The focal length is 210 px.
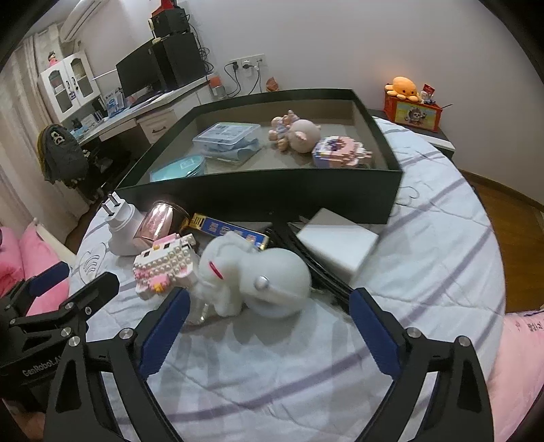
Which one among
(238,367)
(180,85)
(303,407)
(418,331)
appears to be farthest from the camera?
(180,85)

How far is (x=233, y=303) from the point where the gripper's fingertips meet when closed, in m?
0.02

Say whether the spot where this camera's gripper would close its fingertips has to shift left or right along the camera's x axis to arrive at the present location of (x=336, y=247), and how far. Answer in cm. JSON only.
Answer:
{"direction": "right", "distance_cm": 4.5}

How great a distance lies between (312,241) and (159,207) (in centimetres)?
13.7

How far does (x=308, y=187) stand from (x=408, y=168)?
0.493 ft

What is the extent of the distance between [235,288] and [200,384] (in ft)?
0.24

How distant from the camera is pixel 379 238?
154 millimetres

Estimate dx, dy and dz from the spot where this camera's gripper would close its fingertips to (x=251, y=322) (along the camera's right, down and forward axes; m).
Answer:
(-0.013, 0.024, 0.004)

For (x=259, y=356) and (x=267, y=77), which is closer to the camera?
(x=259, y=356)

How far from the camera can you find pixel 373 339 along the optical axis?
0.07 m

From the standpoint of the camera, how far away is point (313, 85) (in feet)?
3.46

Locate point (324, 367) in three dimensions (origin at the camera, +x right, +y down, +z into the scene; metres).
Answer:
(0.034, 0.081, 0.105)

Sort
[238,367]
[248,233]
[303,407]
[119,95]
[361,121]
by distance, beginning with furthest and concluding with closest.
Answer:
1. [119,95]
2. [361,121]
3. [248,233]
4. [238,367]
5. [303,407]

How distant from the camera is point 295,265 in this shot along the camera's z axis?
0.11 meters

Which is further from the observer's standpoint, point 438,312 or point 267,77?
point 267,77

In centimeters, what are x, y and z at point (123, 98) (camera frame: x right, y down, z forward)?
(-138.6, -129.1, 133.9)

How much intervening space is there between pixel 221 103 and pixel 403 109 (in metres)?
1.04

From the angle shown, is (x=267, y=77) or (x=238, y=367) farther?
(x=267, y=77)

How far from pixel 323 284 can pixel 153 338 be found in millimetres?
103

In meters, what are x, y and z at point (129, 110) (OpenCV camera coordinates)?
(-1.038, -0.920, 1.113)

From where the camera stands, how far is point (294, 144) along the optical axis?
0.22 metres

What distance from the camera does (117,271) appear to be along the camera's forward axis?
0.18 m

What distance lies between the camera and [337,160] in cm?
18.9

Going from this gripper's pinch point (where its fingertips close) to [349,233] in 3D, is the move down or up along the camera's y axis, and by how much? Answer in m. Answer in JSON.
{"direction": "up", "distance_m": 0.037}

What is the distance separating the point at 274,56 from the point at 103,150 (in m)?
1.54

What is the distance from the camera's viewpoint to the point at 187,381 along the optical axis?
110mm

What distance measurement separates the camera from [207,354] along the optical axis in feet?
0.40
